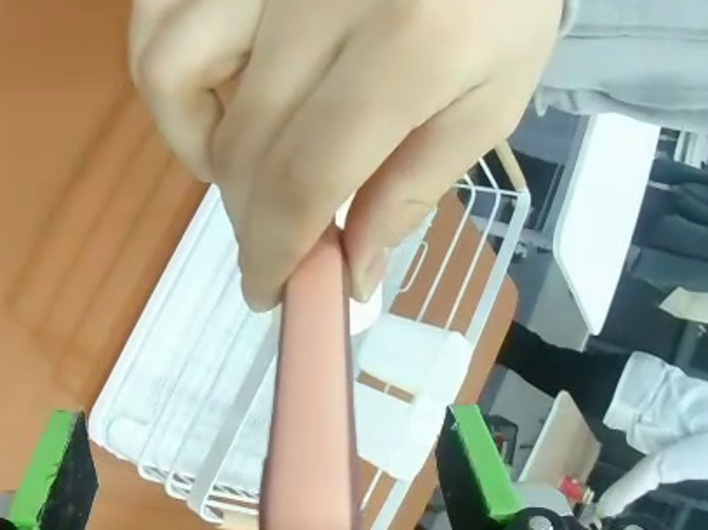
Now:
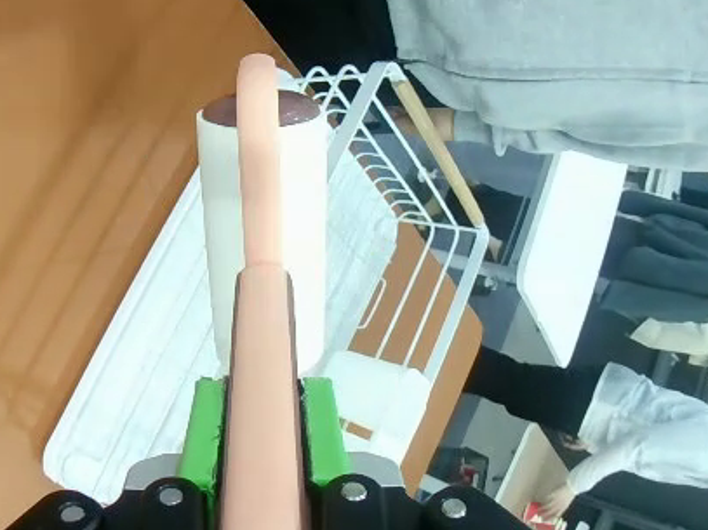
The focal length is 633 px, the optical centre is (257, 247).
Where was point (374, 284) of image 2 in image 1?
[416, 247]
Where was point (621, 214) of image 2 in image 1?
[652, 183]
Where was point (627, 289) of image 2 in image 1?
[657, 257]
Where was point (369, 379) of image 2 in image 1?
[410, 342]
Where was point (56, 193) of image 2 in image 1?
[103, 155]
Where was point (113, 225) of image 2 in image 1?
[160, 186]
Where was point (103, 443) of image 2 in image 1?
[148, 407]
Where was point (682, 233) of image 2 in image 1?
out of view
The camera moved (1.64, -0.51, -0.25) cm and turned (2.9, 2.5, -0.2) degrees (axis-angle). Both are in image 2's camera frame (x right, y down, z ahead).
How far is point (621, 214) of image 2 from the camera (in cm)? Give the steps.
In image 1: (652, 183)
Lens distortion: too large to triangulate
Depth by eye ≈ 183.0 cm
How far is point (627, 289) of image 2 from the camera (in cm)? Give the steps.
In image 1: (657, 257)
Lens distortion: too large to triangulate
Depth by eye ≈ 170.9 cm
